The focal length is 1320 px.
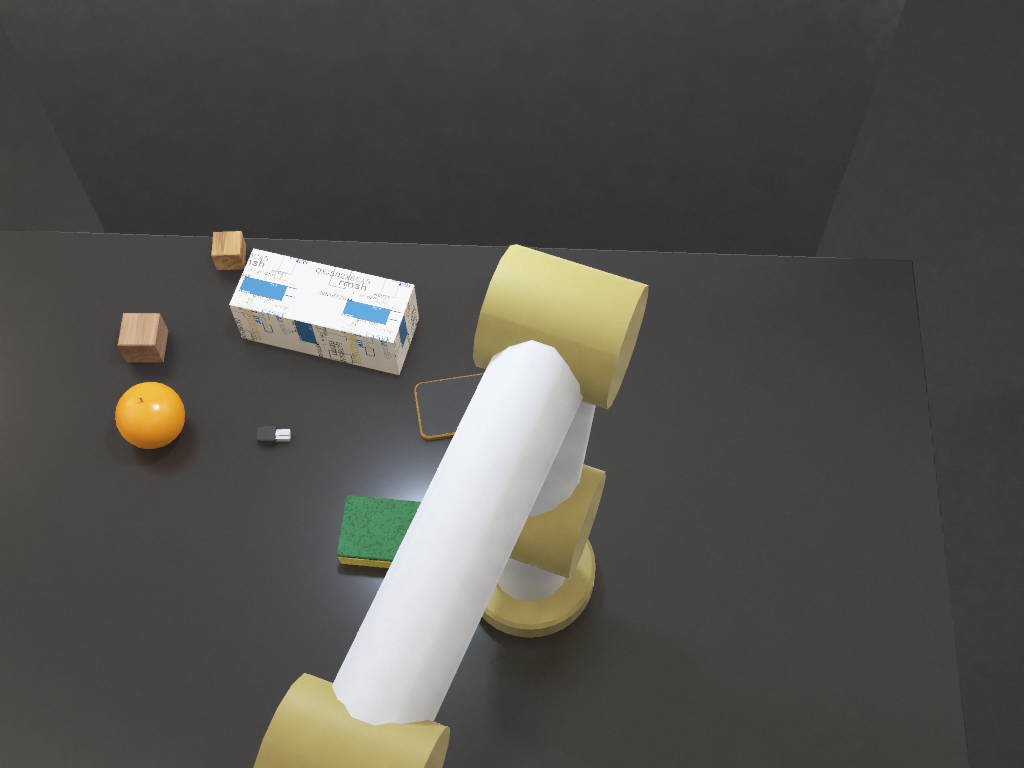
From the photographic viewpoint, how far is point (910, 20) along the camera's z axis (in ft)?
9.689

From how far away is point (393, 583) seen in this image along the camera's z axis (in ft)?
3.124

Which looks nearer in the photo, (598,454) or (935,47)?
(598,454)

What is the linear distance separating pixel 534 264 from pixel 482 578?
0.243 meters

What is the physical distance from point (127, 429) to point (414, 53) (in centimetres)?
69.2

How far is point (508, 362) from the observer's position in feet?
3.277

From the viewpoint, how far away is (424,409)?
1.455 metres

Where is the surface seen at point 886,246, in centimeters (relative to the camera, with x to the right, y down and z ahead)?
(76.0, -27.9, 267.3)

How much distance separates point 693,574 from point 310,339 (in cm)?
49.0

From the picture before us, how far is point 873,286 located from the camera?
1534mm

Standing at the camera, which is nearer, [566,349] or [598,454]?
[566,349]

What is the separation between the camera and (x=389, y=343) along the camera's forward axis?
1.422m

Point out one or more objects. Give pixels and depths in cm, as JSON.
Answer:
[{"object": "plug", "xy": [272, 435], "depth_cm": 143.7}, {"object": "cube", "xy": [143, 337], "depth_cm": 146.2}]

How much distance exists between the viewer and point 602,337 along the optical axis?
38.81 inches

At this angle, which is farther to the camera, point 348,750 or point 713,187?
point 713,187

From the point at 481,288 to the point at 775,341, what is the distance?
13.53 inches

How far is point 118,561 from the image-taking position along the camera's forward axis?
54.48 inches

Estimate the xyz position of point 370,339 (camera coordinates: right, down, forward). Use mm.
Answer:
(-153, -48, 1425)
